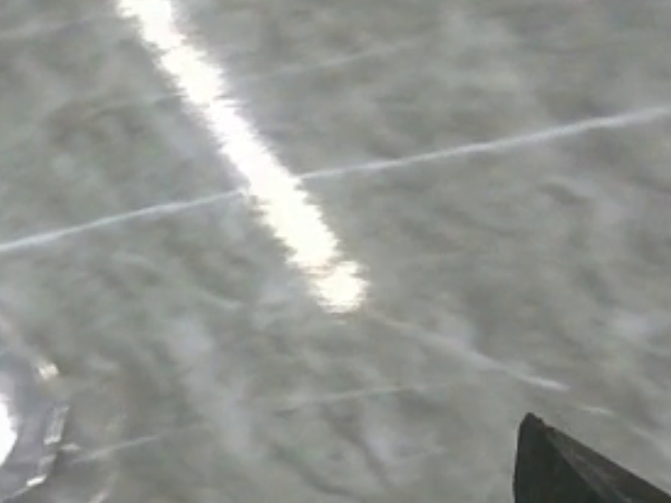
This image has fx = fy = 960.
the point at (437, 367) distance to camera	31 cm
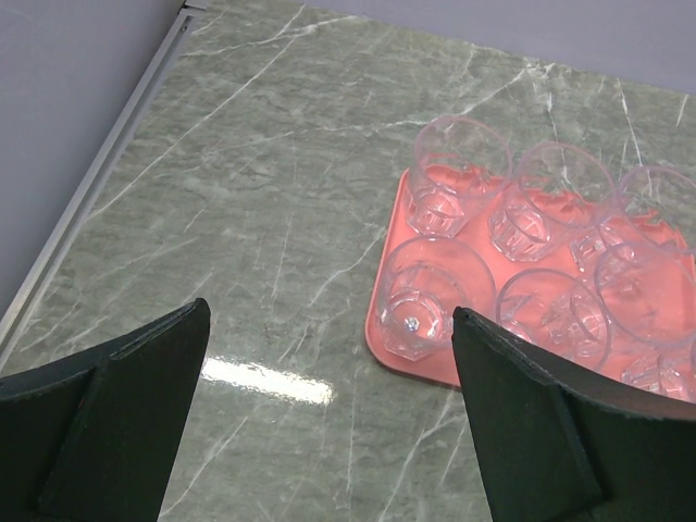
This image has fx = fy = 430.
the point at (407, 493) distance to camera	33 cm
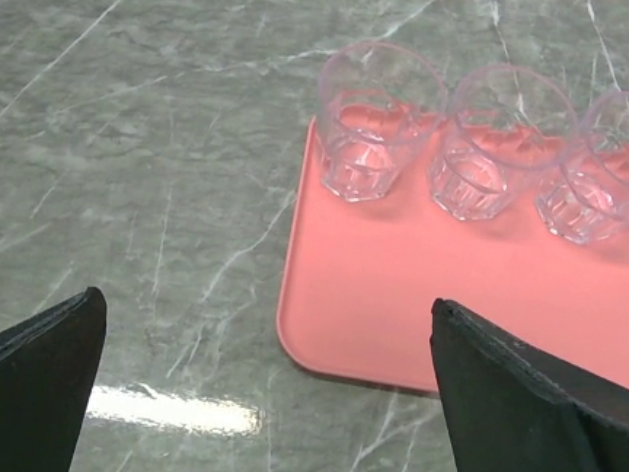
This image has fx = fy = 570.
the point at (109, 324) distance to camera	37 cm
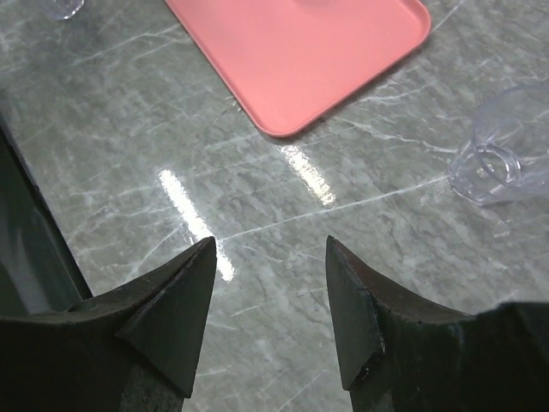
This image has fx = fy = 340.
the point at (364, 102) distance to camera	36 cm
